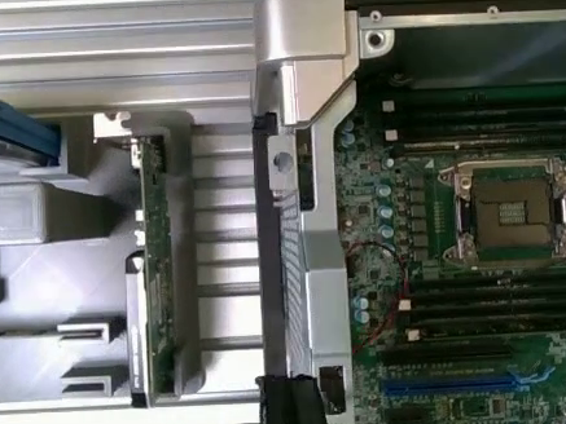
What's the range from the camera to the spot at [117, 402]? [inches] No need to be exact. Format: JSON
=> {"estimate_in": 14}
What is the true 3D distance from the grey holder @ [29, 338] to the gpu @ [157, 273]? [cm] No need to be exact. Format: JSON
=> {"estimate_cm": 13}
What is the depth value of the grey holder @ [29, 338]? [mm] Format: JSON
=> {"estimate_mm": 358}
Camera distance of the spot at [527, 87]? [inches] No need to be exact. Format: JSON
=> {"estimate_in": 15}
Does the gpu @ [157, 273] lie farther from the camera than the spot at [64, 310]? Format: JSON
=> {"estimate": false}
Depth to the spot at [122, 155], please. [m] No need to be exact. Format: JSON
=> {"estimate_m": 0.37}
